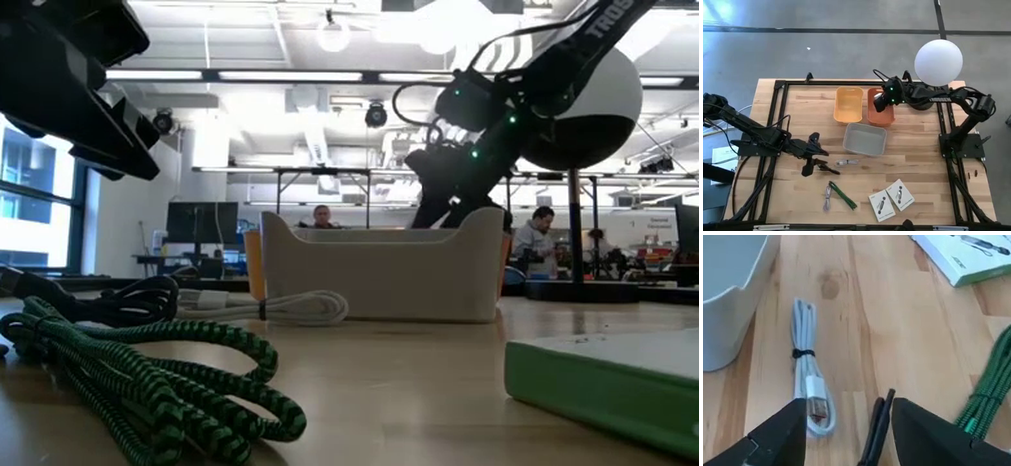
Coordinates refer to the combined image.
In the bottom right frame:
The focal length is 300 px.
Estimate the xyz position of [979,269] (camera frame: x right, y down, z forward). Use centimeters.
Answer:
(13.0, -8.6, 33.5)

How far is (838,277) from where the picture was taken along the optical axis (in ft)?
0.987

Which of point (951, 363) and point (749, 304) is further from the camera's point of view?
point (951, 363)

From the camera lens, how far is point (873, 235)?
35.4cm

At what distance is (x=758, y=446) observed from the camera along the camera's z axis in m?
0.067

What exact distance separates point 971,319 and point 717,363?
0.788 ft

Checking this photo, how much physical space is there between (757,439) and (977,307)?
29.9 cm

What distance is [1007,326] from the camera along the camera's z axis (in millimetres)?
309

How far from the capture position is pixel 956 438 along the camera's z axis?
0.243 feet

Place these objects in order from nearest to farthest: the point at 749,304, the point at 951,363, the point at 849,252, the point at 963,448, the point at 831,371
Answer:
the point at 963,448
the point at 749,304
the point at 831,371
the point at 951,363
the point at 849,252

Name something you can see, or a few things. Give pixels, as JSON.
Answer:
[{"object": "green braided cable", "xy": [998, 378]}, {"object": "white cable", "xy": [807, 381]}, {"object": "black cable", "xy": [872, 452]}]

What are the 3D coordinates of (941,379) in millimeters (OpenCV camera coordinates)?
(71, 24, 259)

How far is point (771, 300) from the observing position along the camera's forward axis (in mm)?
265

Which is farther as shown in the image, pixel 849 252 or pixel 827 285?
pixel 849 252

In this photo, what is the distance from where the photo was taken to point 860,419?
22.1 cm

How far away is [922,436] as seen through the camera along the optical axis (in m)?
0.079

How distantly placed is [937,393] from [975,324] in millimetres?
96

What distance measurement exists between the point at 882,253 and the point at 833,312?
0.356 ft
